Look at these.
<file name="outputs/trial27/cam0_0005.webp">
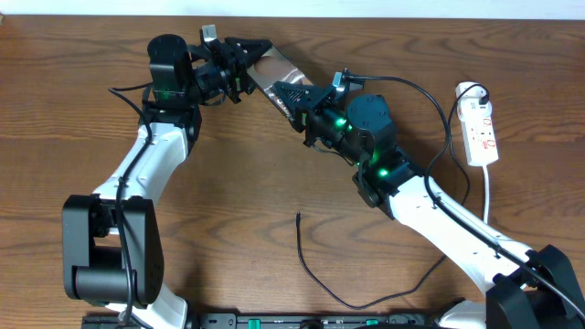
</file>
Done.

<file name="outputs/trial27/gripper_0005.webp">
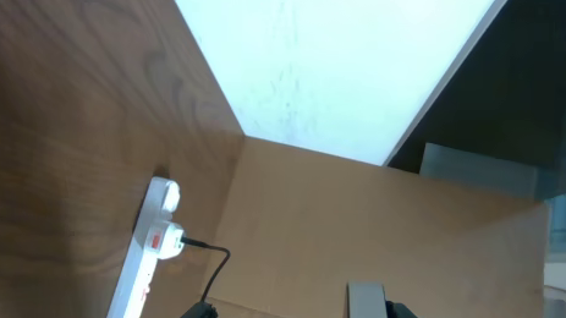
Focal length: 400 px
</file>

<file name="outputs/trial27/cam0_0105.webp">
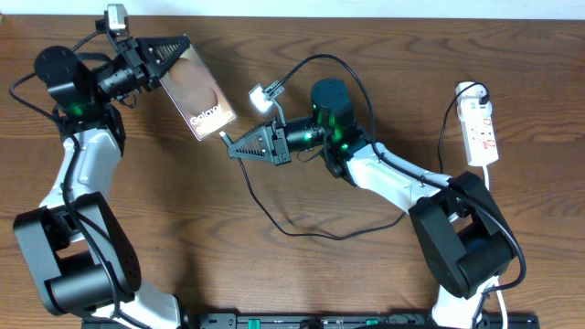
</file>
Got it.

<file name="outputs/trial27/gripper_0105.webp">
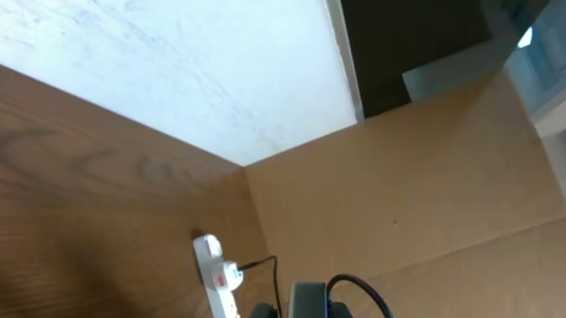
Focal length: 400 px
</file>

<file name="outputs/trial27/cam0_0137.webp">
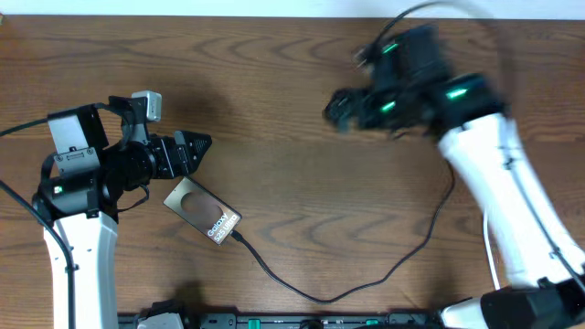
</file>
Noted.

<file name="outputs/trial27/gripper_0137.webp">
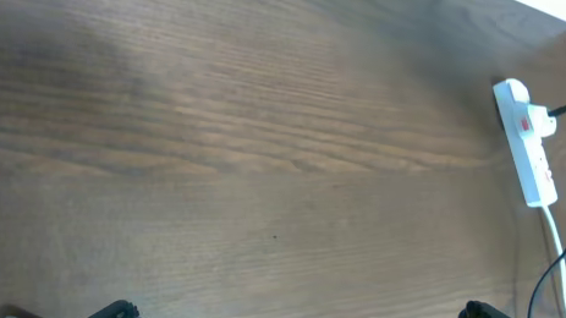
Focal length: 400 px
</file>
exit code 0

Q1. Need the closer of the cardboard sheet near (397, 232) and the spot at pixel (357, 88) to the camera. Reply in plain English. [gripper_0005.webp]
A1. The nearer one is the spot at pixel (357, 88).

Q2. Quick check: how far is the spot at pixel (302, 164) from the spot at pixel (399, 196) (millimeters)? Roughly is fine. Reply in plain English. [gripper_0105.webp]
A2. ~279 mm

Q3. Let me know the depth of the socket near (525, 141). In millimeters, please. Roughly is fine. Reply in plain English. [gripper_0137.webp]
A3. Maybe 595 mm.

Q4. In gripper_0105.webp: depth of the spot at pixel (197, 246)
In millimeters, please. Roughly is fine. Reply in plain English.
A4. Looks like 715 mm.

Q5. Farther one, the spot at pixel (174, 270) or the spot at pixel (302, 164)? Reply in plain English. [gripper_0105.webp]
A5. My answer is the spot at pixel (302, 164).

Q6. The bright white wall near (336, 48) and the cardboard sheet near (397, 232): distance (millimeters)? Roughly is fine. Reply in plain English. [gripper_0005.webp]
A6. Estimated: 539 mm.

